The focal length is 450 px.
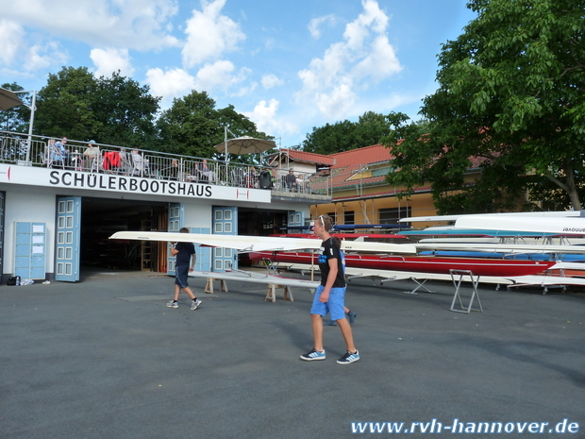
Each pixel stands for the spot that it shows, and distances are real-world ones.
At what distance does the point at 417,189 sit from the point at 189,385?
19619 mm

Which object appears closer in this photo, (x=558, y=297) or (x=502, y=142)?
(x=558, y=297)

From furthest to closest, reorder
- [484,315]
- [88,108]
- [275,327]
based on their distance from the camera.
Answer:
[88,108], [484,315], [275,327]

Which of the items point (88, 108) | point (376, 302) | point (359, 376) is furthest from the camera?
point (88, 108)

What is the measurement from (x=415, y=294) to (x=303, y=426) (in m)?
9.01

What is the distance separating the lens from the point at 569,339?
6785mm

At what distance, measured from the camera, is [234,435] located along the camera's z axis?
3355 mm

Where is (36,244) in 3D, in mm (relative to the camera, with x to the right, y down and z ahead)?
(-7870, 783, 13852)

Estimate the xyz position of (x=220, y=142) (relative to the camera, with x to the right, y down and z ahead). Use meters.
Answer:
(-5.88, -6.31, 36.75)

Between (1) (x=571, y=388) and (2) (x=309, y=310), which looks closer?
(1) (x=571, y=388)

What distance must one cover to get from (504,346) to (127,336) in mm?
5373

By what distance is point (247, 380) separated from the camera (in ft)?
15.1

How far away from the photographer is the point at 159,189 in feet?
50.9

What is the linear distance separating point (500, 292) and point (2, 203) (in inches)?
579

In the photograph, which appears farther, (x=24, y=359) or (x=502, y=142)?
(x=502, y=142)

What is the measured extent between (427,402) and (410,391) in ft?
1.00

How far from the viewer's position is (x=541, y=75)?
12047 millimetres

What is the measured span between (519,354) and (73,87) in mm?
37561

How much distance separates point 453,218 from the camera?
1101cm

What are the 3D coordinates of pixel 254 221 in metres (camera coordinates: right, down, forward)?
(-1.99, 0.10, 23.53)

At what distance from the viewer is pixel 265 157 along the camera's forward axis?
3145 centimetres

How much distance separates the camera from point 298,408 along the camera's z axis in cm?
388

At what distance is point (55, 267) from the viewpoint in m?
14.4
